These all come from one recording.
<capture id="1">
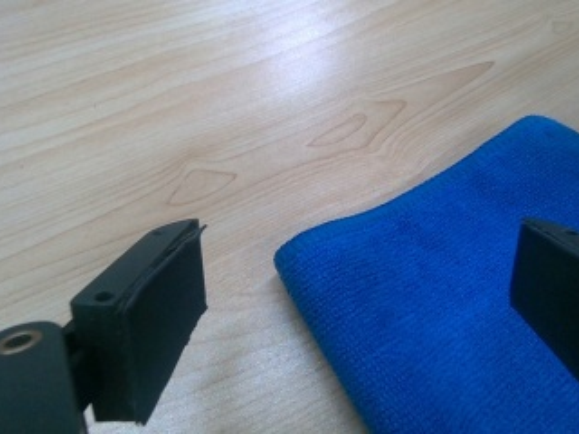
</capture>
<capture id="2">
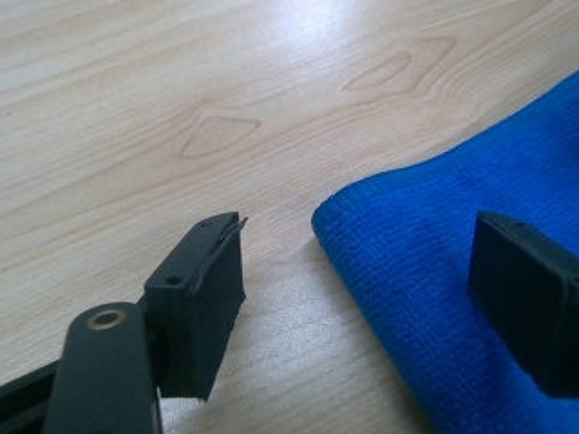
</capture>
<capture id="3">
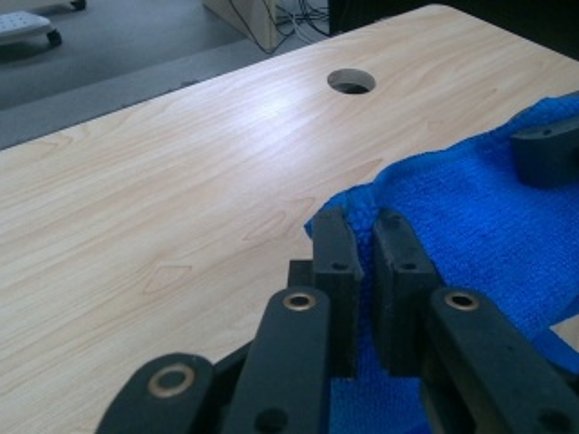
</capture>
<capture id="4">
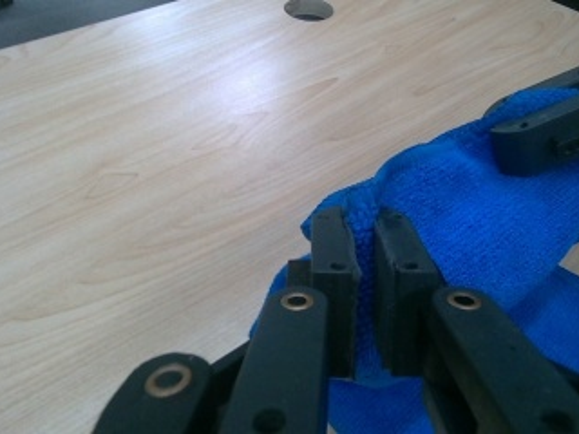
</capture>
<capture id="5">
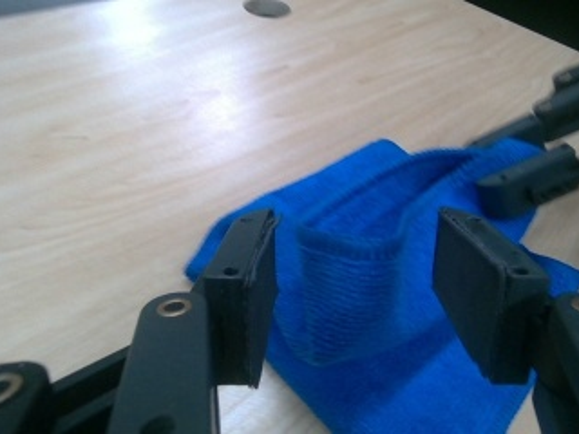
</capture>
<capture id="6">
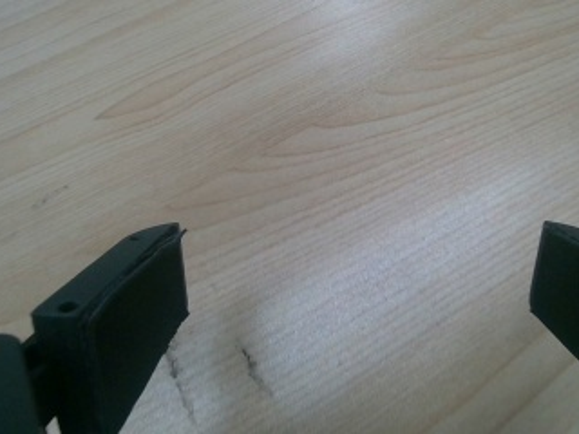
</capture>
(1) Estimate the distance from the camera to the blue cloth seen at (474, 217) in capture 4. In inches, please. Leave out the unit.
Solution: 4.3
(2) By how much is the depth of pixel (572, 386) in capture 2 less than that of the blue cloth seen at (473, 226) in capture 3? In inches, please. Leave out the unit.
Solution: 1.9
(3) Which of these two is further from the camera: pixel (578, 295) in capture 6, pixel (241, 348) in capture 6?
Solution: pixel (241, 348) in capture 6
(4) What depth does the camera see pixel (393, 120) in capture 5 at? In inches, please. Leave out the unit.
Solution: 11.9
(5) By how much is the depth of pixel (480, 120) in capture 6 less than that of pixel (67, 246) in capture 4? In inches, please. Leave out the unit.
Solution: 2.7
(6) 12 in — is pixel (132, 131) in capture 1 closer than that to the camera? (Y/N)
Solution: Y
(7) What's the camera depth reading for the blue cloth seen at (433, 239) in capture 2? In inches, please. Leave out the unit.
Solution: 3.7
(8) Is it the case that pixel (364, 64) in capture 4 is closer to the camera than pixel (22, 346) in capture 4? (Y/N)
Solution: N
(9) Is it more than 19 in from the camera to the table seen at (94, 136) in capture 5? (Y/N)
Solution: N
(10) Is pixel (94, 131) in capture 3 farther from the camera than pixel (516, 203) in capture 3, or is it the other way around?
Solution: pixel (94, 131) in capture 3
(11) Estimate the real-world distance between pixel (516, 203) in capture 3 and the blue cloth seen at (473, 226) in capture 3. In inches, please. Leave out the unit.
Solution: 0.8
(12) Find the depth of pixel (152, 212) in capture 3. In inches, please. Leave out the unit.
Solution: 11.0
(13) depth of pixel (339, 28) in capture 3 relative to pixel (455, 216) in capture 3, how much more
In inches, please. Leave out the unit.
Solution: 52.2
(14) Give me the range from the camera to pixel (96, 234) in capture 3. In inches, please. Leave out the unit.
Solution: 10.5
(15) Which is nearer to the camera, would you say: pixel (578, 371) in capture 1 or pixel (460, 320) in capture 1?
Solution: pixel (578, 371) in capture 1
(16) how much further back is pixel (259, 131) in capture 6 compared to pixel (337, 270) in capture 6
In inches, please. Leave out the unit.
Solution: 1.1
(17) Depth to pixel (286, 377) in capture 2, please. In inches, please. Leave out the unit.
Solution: 4.2
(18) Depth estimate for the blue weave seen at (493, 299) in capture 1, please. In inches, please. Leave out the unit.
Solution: 5.5
